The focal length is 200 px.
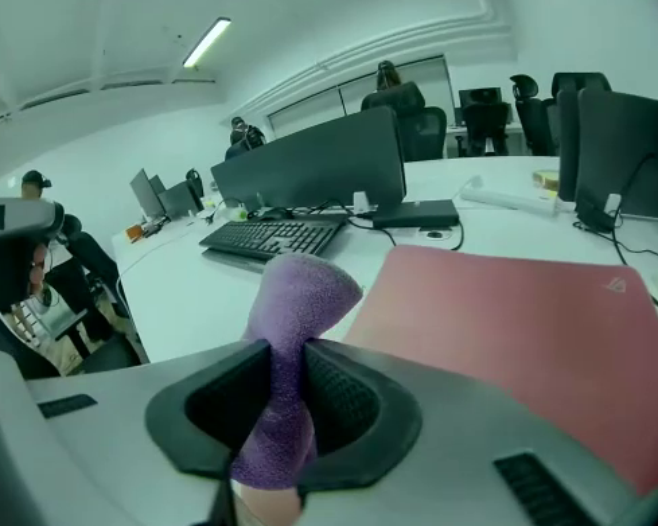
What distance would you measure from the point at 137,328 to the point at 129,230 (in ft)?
5.347

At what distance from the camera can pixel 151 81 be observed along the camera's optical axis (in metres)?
2.045

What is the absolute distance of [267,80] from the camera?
2.761 meters

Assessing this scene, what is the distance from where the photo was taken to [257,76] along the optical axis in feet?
9.036

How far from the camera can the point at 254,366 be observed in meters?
0.085

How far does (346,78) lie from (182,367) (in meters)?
4.034

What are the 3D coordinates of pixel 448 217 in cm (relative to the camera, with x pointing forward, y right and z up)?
(39.2, 24.7, 8.7)

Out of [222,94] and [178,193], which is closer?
[178,193]

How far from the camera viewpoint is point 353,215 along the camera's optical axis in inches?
20.56

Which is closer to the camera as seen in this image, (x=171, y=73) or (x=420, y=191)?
(x=420, y=191)

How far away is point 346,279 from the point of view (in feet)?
0.384

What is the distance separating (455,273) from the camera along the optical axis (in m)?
0.293

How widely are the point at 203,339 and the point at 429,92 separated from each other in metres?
3.769

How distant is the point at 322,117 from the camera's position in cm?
330.3

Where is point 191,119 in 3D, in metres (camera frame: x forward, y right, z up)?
(2.938, -2.733, 2.957)

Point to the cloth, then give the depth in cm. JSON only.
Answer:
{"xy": [296, 315], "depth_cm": 10.5}

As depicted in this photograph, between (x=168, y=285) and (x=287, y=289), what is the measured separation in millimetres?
520

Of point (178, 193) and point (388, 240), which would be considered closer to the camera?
point (388, 240)
